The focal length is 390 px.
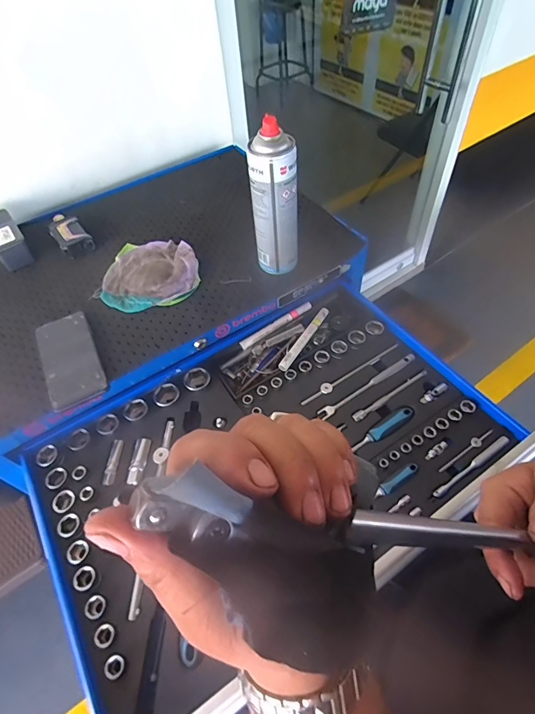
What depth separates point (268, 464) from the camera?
153mm

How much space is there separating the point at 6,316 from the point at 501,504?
0.694 m

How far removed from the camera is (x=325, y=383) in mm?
600

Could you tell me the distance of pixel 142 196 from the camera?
0.783 metres

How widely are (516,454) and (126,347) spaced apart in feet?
1.774

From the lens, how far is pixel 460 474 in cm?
50.9

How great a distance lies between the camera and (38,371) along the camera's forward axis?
55.1 cm

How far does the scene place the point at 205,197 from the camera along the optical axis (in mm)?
784

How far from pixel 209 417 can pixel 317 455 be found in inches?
17.35

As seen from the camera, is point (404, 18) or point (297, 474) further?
point (404, 18)

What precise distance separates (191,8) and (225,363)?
699 mm

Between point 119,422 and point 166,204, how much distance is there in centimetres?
44.4

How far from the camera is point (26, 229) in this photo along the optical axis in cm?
73.2

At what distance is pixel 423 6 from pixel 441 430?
95.22 inches

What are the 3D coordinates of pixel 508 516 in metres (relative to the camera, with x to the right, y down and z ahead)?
(0.172, 0.114, 0.280)

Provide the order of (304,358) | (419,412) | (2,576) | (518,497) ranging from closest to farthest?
(518,497) → (419,412) → (304,358) → (2,576)

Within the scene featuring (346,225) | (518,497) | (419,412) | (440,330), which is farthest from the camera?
(440,330)

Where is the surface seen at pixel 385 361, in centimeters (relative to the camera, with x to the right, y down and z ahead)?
(19.0, 0.8, 63.2)

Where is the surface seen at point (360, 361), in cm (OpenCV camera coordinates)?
(14.9, 0.8, 63.0)

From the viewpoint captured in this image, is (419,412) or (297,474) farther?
(419,412)

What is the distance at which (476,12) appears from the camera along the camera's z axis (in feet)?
4.451

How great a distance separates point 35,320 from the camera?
614 mm

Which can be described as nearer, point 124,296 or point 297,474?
point 297,474
